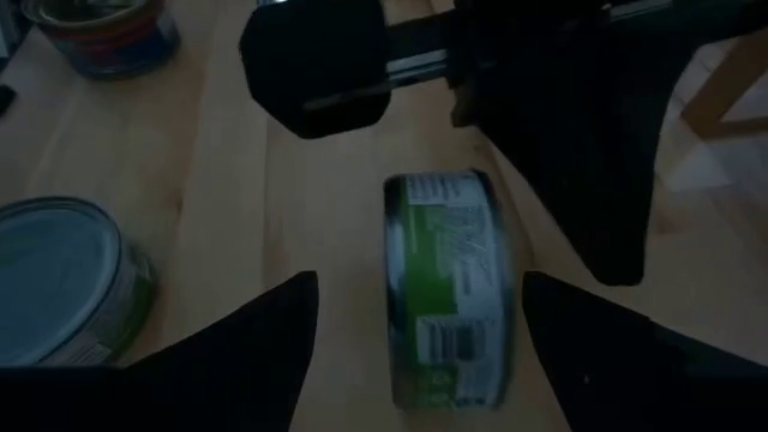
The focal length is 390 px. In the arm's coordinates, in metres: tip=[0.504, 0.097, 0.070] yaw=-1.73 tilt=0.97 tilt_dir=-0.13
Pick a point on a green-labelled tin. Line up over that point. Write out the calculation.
Green-labelled tin: at (449, 271)
Spot straight below the gripper: (423, 284)
Gap right in the picture ≈ 0.007 m
Gap up in the picture ≈ 0.001 m
Picture right, in the arm's axes = (cos(yaw), sin(yaw)) = (cos(-1.73), sin(-1.73)) = (-0.159, -0.987)
Picture up, in the arm's axes = (-sin(yaw), cos(yaw)) = (0.987, -0.159)
Move = gap right * picture right + gap up * picture up = 0.007 * (-0.159, -0.987) + 0.001 * (0.987, -0.159) = (0.000, -0.007) m
Goal = tip + move = (0.504, 0.097) + (0.000, -0.007) = (0.504, 0.090) m
Distance to move = sqrt(0.000^2 + (-0.007)^2) = 0.007 m
Already lined up (within 0.02 m)? 0.007 < 0.02, so yes
